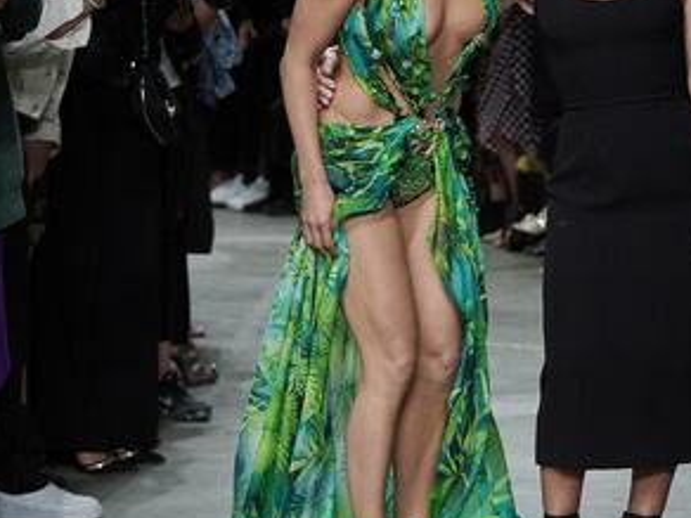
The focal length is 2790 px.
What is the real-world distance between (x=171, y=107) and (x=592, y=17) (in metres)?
2.08

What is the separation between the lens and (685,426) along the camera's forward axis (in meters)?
5.43

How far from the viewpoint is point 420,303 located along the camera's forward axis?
560cm

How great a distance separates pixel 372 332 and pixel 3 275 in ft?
4.46

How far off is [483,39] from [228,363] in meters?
3.48

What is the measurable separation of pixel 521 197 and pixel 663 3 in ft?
20.7

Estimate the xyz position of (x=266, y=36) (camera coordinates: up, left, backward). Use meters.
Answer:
(1.01, 0.36, -12.68)

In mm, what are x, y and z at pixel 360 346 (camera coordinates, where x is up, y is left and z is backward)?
(-174, -31, -5571)

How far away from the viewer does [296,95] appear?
543 centimetres

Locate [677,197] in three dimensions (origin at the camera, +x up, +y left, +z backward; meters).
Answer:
(0.12, -0.65, -5.41)

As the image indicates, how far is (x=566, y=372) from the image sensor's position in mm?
5478

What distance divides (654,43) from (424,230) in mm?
604

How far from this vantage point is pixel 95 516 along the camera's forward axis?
6.74m

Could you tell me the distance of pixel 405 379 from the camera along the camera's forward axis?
5553 mm

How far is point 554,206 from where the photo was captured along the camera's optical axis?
554cm

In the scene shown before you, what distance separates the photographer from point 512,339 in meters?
9.27

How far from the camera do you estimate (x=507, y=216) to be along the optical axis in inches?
458

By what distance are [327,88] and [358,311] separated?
445mm
